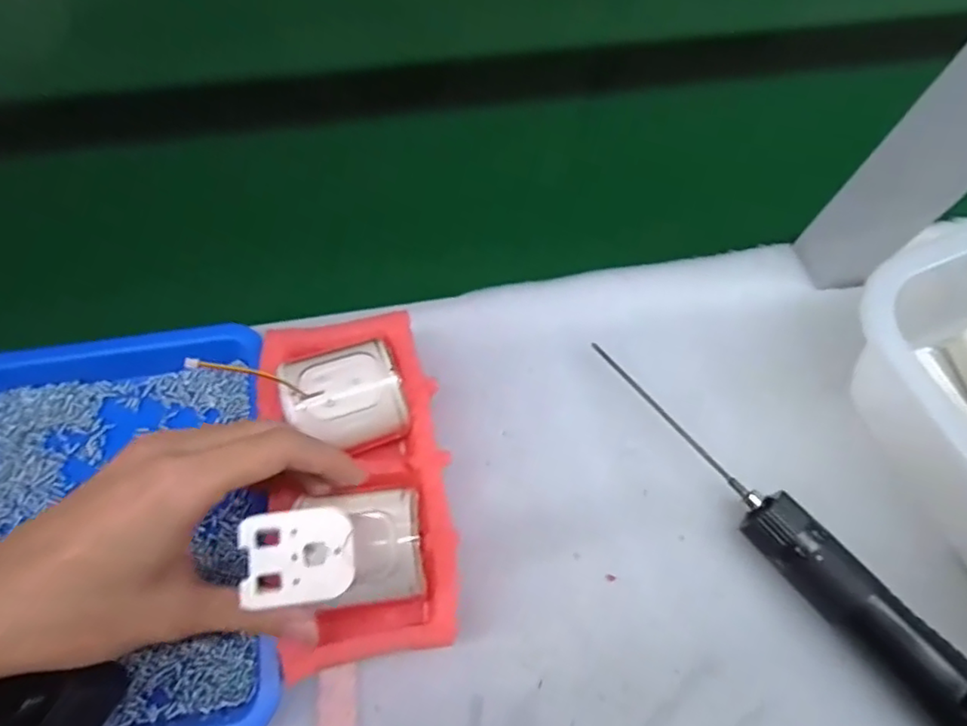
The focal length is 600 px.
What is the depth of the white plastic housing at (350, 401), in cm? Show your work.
Endpoints: (282, 413), (401, 383)
Real size ≈ 6.5 cm
Size in pixels = √((401 − 282)² + (413 − 383)²) = 123 px
Distance = focal length × real size ÷ size in pixels = 600 × 6.5 ÷ 123 = 31.7 cm
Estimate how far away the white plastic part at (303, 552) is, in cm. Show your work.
Endpoints: (237, 544), (354, 544)
Real size ≈ 3.5 cm
Size in pixels = 354 − 237 = 117 px
Distance = focal length × real size ÷ size in pixels = 600 × 3.5 ÷ 117 = 17.9 cm
